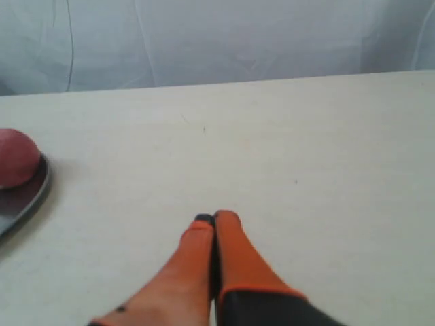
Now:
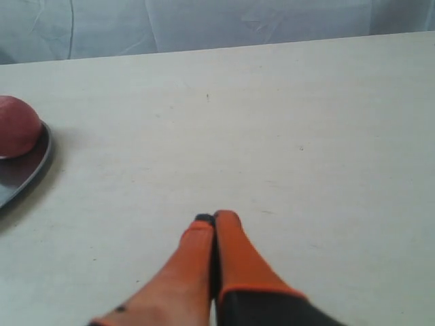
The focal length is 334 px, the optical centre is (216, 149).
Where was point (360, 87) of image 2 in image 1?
[351, 122]
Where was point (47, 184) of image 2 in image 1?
[44, 214]
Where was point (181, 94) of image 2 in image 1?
[178, 127]
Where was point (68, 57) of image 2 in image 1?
[67, 90]
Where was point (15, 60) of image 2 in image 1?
[14, 92]
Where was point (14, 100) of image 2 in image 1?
[14, 133]
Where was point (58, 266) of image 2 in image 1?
[53, 298]
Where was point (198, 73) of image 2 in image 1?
[195, 107]
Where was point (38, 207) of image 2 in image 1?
[34, 237]
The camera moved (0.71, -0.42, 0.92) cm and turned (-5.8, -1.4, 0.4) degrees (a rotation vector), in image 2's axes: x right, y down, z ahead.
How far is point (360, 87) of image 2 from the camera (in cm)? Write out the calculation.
Match in image 1: (351, 122)
Lens distortion: small
Without the rotation = (351, 122) rotated by (5.8, 1.4, -0.4) degrees = (362, 86)
Shift in x = 362 - 360 = 2 px, too small to triangulate
Depth ≈ 46.9 cm
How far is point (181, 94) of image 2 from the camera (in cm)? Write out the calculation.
Match in image 1: (178, 127)
Lens distortion: small
Without the rotation = (178, 127) rotated by (5.8, 1.4, -0.4) degrees = (186, 93)
Shift in x = 186 - 181 = 5 px, too small to triangulate
Depth ≈ 51.9 cm
